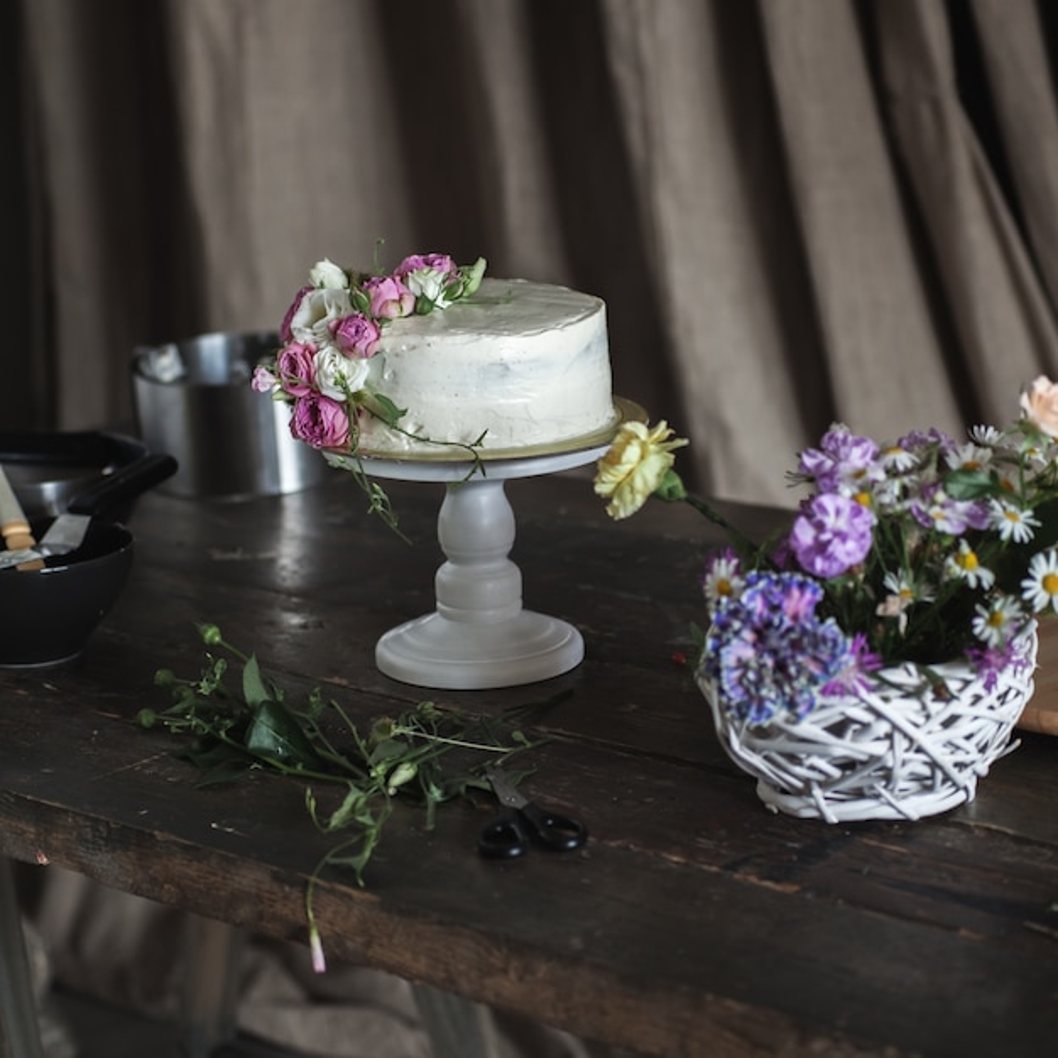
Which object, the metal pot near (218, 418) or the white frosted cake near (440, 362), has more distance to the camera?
the metal pot
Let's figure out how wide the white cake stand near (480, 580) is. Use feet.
0.6 feet
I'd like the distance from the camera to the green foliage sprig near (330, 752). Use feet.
5.8 feet
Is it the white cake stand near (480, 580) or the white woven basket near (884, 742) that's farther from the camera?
the white cake stand
